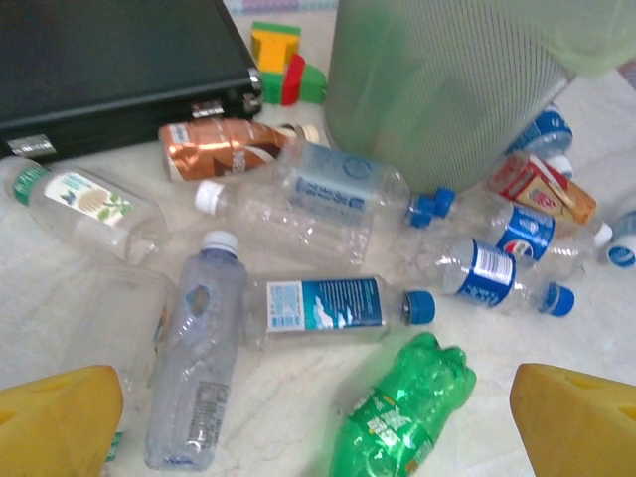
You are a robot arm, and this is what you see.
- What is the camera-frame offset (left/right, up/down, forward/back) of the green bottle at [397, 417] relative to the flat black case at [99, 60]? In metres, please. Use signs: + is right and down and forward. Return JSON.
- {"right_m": 0.27, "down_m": 0.31, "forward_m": -0.12}
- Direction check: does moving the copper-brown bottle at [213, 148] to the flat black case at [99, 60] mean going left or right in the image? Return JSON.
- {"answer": "left"}
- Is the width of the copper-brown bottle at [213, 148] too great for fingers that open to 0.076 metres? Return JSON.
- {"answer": false}
